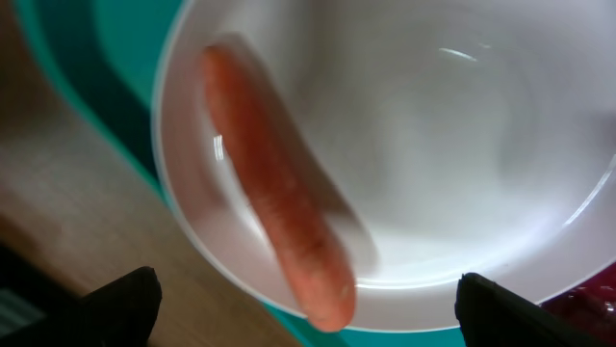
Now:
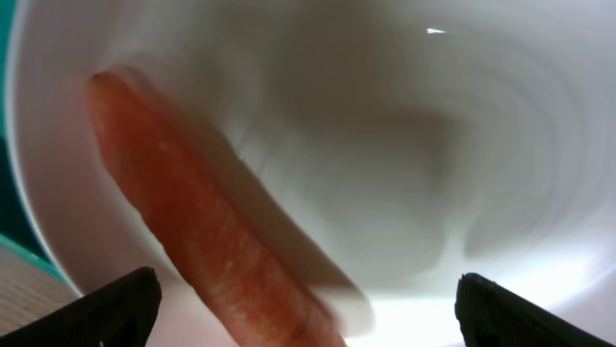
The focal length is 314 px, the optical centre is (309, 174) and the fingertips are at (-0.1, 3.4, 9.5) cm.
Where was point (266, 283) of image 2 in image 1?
[297, 205]
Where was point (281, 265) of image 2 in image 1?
[304, 192]
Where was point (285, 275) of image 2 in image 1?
[309, 201]
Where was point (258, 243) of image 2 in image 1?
[292, 174]
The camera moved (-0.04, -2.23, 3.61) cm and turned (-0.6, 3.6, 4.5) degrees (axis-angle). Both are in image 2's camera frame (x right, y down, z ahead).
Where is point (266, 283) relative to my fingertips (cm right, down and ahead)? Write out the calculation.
Match in image 1: (297, 205)
Lens distortion: small
With the camera's turn undone = (297, 205) rotated by (0.6, -3.6, -4.5) degrees = (280, 203)
Shift in y = 203 - 283 = -80 px
Pixels from centre = 203 - 174 = 29 px
Depth = (focal length · move down - pixels from centre · move ahead) / shift = (314 · (-2.23) - 29 · 3.61) / (-80) = (-700.22 - 104.69) / (-80) = -804.91 / (-80) = 10.1 cm
Right of the camera = (x - centre x) · depth / focal length = (266 - 309) · 10.1 / 314 = -1.4 cm
Down from the camera = (y - centre y) · depth / focal length = (283 - 174) · 10.1 / 314 = 3.5 cm
From the fingertips = (right, down, depth) - fingertips = (-1.4, 3.5, 10.1) - (-0.1, 3.4, 9.5) = (-1.3, 0.1, 0.6) cm
Would closing now pinch that exact spot? yes
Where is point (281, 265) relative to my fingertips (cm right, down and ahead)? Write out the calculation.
Match in image 1: (304, 192)
Lens distortion: small
With the camera's turn undone = (304, 192) rotated by (0.6, -3.6, -4.5) degrees = (286, 190)
Shift in y = 190 - 265 = -75 px
Pixels from centre = 190 - 174 = 16 px
Depth = (focal length · move down - pixels from centre · move ahead) / shift = (314 · (-2.23) - 16 · 3.61) / (-75) = (-700.22 - 57.76) / (-75) = -757.98 / (-75) = 10.1 cm
Right of the camera = (x - centre x) · depth / focal length = (281 - 309) · 10.1 / 314 = -0.9 cm
Down from the camera = (y - centre y) · depth / focal length = (265 - 174) · 10.1 / 314 = 2.9 cm
From the fingertips = (right, down, depth) - fingertips = (-0.9, 2.9, 10.1) - (-0.1, 3.4, 9.5) = (-0.8, -0.5, 0.6) cm
Would closing now pinch that exact spot? maybe
